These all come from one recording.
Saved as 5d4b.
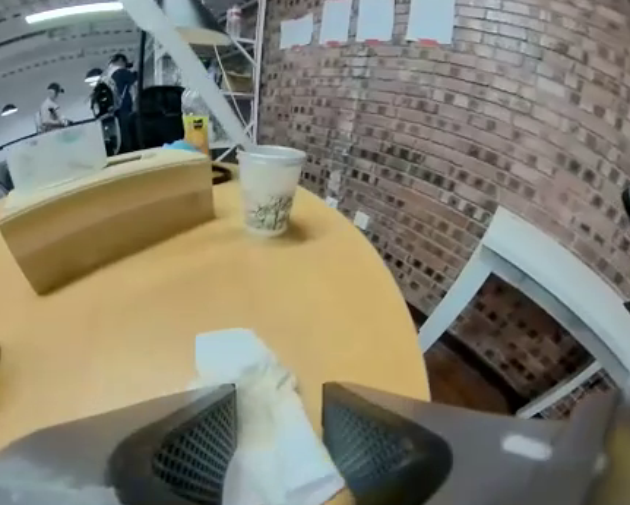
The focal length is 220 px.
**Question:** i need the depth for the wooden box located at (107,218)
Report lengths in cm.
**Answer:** ~16.1 cm

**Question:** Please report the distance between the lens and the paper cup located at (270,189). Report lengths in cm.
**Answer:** ~22.9 cm

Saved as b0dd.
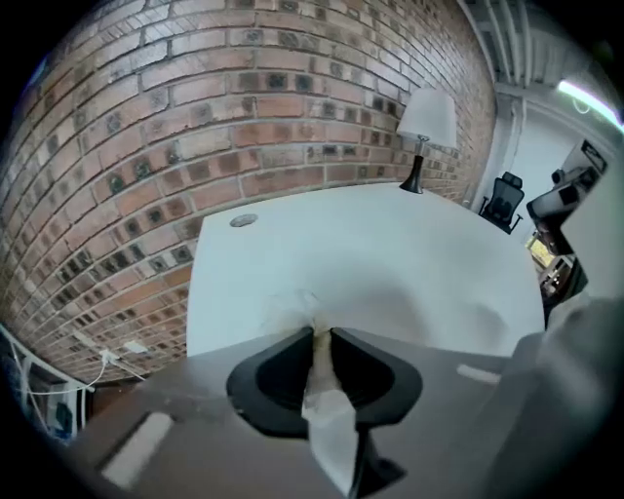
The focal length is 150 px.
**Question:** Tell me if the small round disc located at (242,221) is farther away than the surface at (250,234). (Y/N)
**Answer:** Y

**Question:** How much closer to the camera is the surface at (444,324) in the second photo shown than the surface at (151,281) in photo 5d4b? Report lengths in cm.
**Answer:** 4.9 cm

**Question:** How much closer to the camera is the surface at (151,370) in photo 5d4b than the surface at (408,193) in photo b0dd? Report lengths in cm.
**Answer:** 34.9 cm

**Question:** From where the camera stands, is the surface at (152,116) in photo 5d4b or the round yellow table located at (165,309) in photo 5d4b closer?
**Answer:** The round yellow table located at (165,309) in photo 5d4b

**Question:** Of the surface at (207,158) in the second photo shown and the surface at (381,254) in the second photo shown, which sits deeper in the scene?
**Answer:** The surface at (207,158) in the second photo shown

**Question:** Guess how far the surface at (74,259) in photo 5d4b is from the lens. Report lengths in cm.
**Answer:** ~14.1 cm

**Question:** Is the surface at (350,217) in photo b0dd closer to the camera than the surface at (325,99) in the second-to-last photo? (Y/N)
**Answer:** Y

